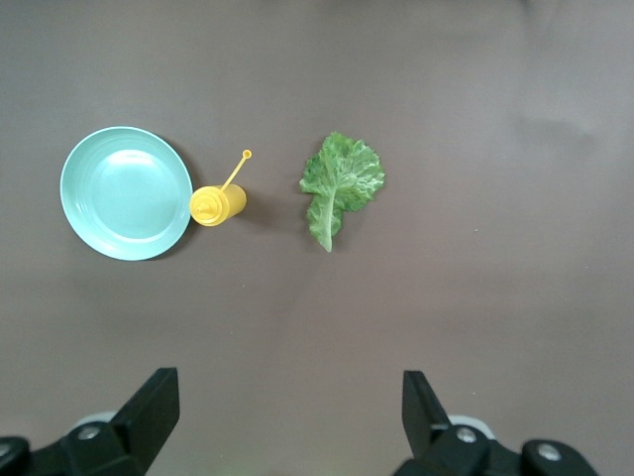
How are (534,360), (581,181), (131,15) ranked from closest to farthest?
(131,15)
(581,181)
(534,360)

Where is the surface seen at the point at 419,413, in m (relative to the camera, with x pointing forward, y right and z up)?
(0.122, 0.032, -0.056)

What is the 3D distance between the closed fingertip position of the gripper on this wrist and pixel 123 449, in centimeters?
7.3

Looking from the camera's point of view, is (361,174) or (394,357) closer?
(361,174)

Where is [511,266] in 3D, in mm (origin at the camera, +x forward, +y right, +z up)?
(616, 310, -43)

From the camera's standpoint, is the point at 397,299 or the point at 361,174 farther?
the point at 397,299

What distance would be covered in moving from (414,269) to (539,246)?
20.3 cm

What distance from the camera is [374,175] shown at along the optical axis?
0.582 m

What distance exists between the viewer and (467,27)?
1.829ft

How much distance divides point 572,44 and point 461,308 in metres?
0.432

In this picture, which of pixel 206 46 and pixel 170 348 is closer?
pixel 206 46

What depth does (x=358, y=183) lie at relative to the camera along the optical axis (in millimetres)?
576

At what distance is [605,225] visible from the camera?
60.6 cm

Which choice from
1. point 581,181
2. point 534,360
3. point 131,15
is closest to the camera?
point 131,15

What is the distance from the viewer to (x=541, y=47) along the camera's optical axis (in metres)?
0.562

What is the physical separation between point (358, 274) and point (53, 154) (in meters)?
0.507

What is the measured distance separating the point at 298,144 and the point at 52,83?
14.90 inches

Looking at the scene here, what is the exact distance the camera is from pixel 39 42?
55.8cm

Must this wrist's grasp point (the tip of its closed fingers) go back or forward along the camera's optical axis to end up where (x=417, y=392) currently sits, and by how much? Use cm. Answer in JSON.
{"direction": "back", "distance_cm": 3.6}

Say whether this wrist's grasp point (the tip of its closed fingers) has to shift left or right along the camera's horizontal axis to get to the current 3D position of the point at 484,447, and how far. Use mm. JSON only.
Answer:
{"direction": "right", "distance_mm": 54}

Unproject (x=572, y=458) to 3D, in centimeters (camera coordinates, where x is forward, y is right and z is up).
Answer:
(9.3, 6.2, -5.3)

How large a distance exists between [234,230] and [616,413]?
2.373 ft

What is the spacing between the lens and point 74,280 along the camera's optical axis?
0.616m

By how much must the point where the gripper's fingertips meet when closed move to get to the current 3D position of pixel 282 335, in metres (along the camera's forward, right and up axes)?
(0.469, -0.050, -0.099)

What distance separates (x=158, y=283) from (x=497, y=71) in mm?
619

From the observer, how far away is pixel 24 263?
2.004 ft

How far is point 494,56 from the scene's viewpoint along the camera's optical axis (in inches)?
22.21
